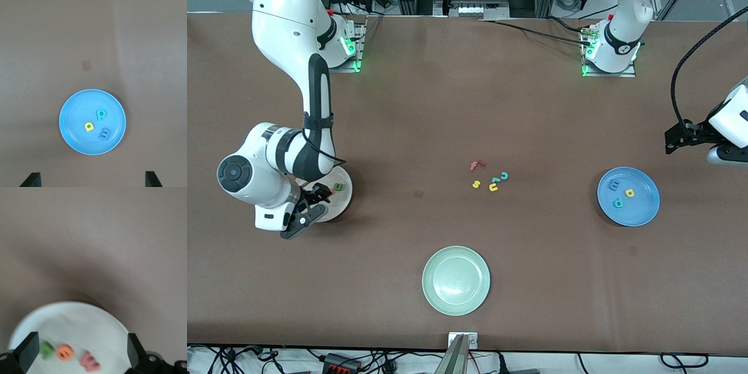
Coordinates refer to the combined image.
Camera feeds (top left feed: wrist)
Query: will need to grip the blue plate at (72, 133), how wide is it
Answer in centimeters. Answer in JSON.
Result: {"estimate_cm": 20.0}
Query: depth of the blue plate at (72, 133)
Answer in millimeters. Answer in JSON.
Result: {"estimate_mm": 542}
